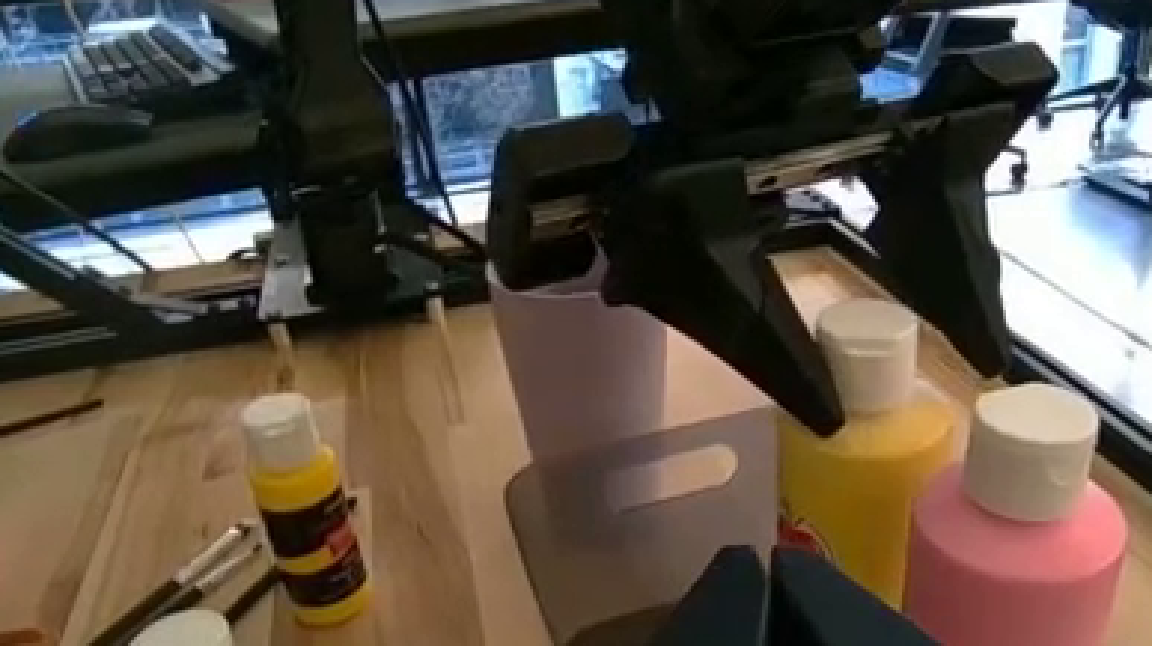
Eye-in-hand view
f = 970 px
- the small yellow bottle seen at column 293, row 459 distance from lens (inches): 15
